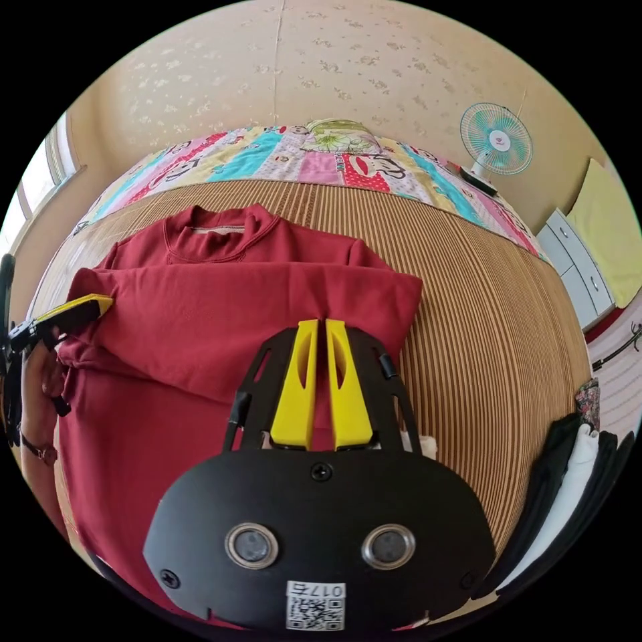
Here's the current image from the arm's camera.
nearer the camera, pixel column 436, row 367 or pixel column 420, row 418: pixel column 420, row 418
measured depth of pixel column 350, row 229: 31.3 cm
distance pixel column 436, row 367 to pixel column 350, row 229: 26.9 cm
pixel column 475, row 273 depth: 30.2 cm
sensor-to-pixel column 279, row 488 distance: 4.0 cm
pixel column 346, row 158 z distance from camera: 51.2 cm
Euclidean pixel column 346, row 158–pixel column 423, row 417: 78.8 cm
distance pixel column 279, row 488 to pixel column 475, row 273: 45.6 cm
